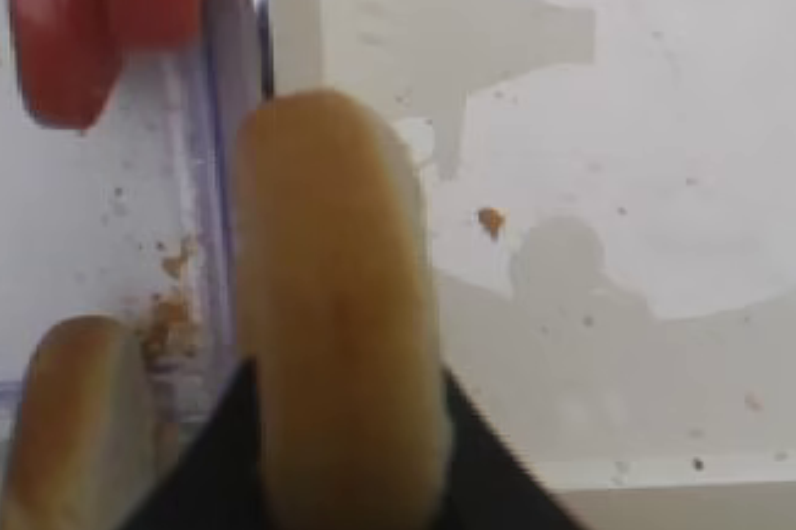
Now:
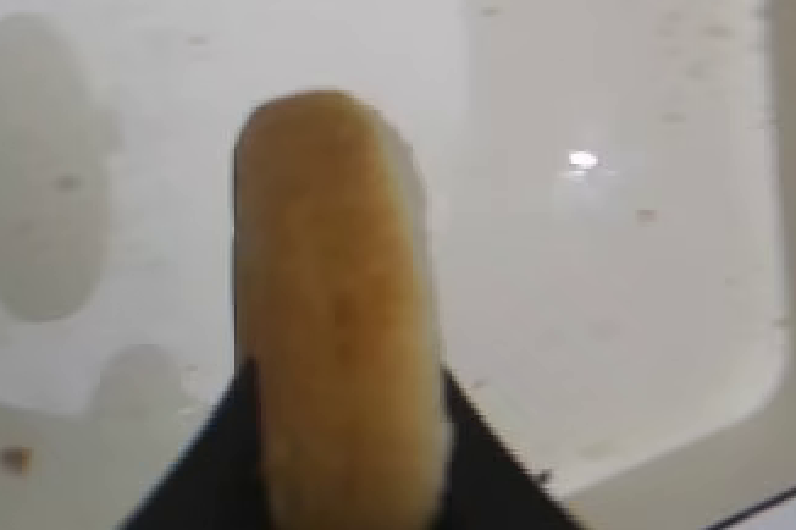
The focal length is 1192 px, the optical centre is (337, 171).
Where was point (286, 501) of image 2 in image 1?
on the gripper
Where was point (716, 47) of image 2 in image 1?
out of view
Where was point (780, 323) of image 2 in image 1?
out of view
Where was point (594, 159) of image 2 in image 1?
out of view
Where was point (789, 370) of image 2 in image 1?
out of view
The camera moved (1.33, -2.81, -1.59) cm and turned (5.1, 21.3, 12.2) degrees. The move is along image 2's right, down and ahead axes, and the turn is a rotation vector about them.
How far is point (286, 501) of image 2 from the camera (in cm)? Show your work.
Same point in image 1: it moves with the camera, so can't triangulate
Depth by eye ≈ 8.8 cm
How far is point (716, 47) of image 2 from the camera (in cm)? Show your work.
Same point in image 1: out of view, so can't triangulate
Depth by eye ≈ 30.3 cm
